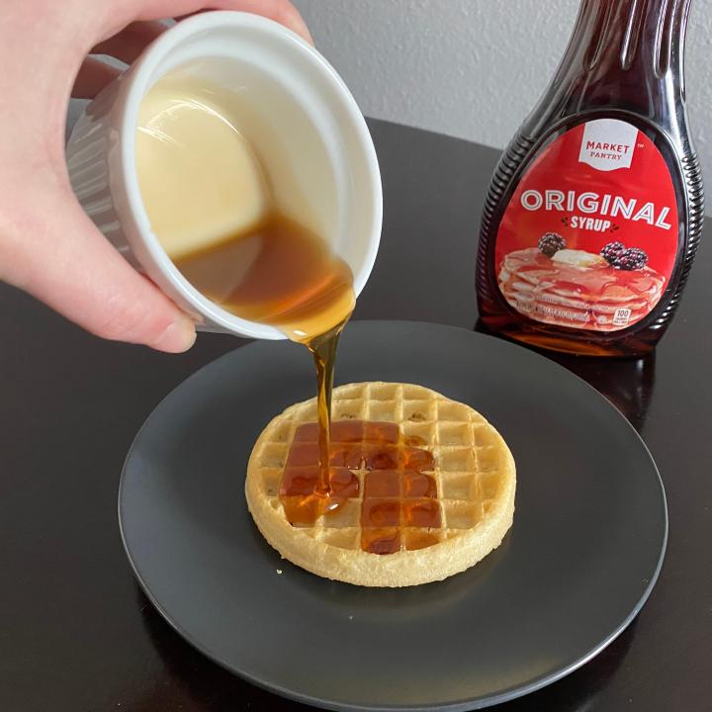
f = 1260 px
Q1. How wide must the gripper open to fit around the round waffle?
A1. approx. 10.0 cm

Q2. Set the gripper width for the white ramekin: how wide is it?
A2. approx. 10.0 cm

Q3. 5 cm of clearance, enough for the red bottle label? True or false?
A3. false

